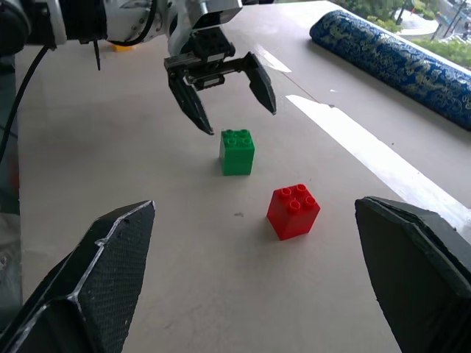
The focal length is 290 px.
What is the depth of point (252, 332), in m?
0.195
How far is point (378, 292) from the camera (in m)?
0.082
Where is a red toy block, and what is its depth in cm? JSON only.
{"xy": [293, 209], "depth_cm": 22.5}
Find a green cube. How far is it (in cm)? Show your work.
Position in the image: (238, 148)
Edge pixels: (236, 130), (236, 174)
Apparent size = 174 - 130 = 44 px
Actual size ~ 4.4 cm
Depth = focal length * actual size / apparent size = 290 * 4.4 / 44 = 29.0 cm
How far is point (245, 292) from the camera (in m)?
0.215
